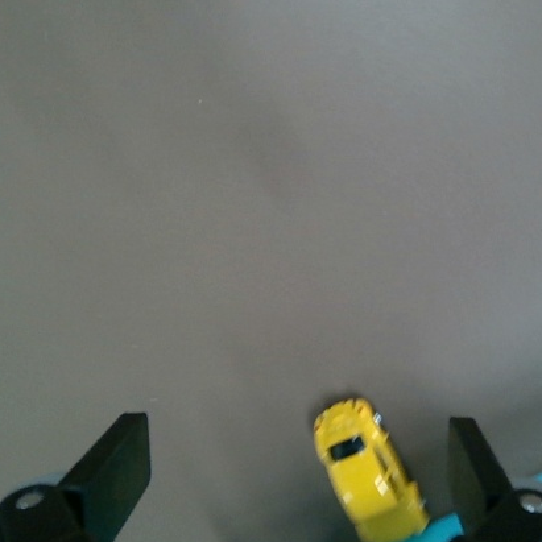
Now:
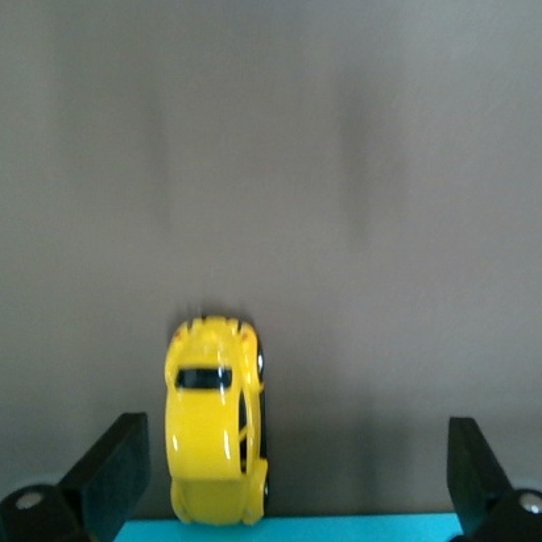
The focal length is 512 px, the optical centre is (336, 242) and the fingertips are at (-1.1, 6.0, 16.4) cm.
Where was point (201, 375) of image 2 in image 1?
[343, 446]
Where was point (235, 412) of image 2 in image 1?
[375, 461]
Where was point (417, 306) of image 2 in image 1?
[463, 335]
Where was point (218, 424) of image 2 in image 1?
[367, 474]
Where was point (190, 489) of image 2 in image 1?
[370, 524]
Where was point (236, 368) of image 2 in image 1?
[364, 431]
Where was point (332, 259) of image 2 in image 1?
[393, 329]
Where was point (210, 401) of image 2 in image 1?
[355, 461]
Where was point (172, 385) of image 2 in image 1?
[328, 462]
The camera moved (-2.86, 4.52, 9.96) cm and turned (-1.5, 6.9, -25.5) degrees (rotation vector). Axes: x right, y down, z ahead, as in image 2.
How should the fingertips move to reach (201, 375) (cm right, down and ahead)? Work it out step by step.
Same point in image 1: (343, 446)
Lens distortion: small
Corrected for the turn = (343, 446) rotated by (1.5, -6.9, 25.5) degrees = (197, 404)
Parallax in y = 404 - 375 = 29 px
Pixels from centre = 404 - 242 = 162 px
Depth = (focal length * move down - pixels from centre * move ahead) / parallax = (512 * 4.52 - 162 * 9.96) / 29 = (2314.24 - 1613.52) / 29 = 700.72 / 29 = 24.2 cm
Right of the camera = (x - centre x) * depth / focal length = (201 - 336) * 24.2 / 512 = -6.4 cm
Down from the camera = (y - centre y) * depth / focal length = (375 - 242) * 24.2 / 512 = 6.3 cm
From the fingertips = (right, down, depth) - fingertips = (-6.4, 6.3, 24.2) - (-1.1, 6.0, 16.4) = (-5.3, 0.3, 7.8) cm
Is that point where the fingertips would close? no
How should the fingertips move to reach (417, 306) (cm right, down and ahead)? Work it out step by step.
Same point in image 1: (463, 335)
Lens distortion: small
Corrected for the turn = (463, 335) rotated by (1.5, -6.9, 25.5) degrees = (353, 351)
Parallax in x = 353 - 417 = -64 px
Pixels from centre = 353 - 336 = 17 px
Depth = (focal length * move right - pixels from centre * move ahead) / parallax = (512 * (-2.86) - 17 * 9.96) / (-64) = (-1464.32 - 169.32) / (-64) = -1633.64 / (-64) = 25.5 cm
Right of the camera = (x - centre x) * depth / focal length = (417 - 336) * 25.5 / 512 = 4.0 cm
Down from the camera = (y - centre y) * depth / focal length = (306 - 242) * 25.5 / 512 = 3.2 cm
From the fingertips = (right, down, depth) - fingertips = (4.0, 3.2, 25.5) - (-1.1, 6.0, 16.4) = (5.1, -2.8, 9.1) cm
Is that point where the fingertips would close? no
